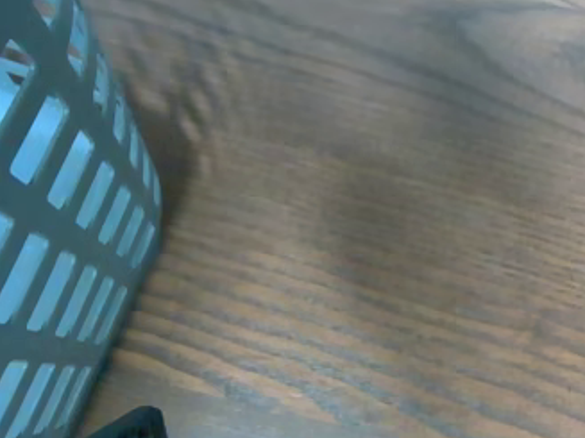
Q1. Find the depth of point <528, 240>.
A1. Somewhere near 31.7 centimetres.

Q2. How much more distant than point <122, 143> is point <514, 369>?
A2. That's about 6.6 centimetres.

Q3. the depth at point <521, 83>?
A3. Its depth is about 34.9 centimetres.

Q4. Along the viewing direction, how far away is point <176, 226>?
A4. Its depth is about 33.9 centimetres.

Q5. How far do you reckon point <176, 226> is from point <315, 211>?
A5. 7.7 centimetres

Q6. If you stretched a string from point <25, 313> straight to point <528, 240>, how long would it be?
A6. Roughly 24.9 centimetres in a straight line.

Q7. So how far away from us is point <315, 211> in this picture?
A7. Point <315, 211> sits about 33.5 centimetres away.

